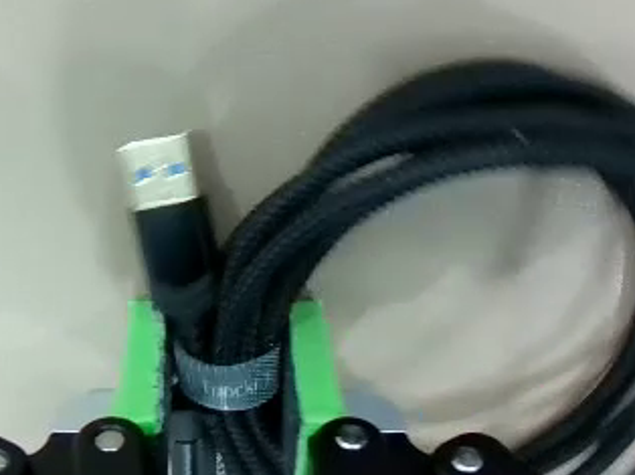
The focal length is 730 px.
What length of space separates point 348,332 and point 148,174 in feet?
0.193

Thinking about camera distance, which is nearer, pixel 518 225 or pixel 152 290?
pixel 152 290

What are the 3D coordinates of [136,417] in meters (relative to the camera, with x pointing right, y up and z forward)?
(-0.027, -0.028, 0.110)

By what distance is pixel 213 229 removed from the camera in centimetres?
14.8

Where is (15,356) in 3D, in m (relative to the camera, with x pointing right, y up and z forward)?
(-0.068, -0.028, 0.156)

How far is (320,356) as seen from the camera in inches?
5.02

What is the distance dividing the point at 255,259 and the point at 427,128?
38 millimetres

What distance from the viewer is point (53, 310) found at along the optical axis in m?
0.152

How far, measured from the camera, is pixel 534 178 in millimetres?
152

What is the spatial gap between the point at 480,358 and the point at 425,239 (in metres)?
0.035

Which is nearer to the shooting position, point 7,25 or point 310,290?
point 7,25

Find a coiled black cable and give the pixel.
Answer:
[516,265]

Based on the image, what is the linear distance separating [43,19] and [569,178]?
0.113 metres

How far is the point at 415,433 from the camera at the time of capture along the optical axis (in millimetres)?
176

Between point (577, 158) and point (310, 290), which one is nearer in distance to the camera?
point (577, 158)

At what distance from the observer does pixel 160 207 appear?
0.425ft

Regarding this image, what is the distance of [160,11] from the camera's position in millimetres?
129

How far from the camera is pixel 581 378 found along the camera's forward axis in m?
0.176
